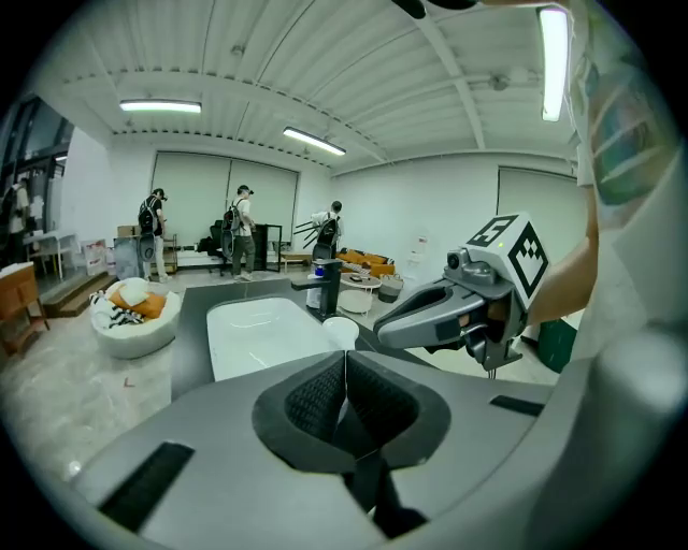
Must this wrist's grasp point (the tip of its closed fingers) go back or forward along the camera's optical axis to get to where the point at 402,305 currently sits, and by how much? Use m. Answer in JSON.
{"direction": "forward", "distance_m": 0.075}

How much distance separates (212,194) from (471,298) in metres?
4.78

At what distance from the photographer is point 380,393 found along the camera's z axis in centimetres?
7.6

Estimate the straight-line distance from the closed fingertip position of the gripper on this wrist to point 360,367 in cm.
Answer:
1.8

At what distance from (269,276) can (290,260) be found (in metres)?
0.73

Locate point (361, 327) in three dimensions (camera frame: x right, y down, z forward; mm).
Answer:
(58, 171, 502)

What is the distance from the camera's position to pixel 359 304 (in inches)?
93.00

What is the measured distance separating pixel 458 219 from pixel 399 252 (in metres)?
1.34

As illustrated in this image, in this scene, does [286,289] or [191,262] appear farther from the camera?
[191,262]

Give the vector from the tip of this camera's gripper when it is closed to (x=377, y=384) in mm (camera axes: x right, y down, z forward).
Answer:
(11, 7, -32)

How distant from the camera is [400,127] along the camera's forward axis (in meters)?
2.21

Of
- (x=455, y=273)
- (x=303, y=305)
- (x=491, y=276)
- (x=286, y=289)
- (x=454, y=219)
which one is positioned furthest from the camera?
(x=454, y=219)

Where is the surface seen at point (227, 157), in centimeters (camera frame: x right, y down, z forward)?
(-283.9, -285.1, 296.1)

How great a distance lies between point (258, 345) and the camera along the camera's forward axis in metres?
0.52

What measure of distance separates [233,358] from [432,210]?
3.45 metres

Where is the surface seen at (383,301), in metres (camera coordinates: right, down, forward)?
(0.718, 0.504, 2.865)

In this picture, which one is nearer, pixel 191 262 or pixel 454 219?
pixel 454 219

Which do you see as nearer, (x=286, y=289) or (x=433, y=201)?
(x=286, y=289)

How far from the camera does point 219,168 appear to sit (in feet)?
9.72

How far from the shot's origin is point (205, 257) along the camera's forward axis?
3.10 meters

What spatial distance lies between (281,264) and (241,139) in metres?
3.32

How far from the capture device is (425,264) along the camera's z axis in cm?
285.5

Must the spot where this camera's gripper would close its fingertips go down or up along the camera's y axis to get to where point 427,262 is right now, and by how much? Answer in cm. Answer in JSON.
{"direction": "up", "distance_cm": 26.0}

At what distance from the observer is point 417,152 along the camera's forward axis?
2672 millimetres

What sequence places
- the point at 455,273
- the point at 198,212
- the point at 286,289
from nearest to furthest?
the point at 455,273 < the point at 286,289 < the point at 198,212

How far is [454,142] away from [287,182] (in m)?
4.12

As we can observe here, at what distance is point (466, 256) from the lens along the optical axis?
156mm
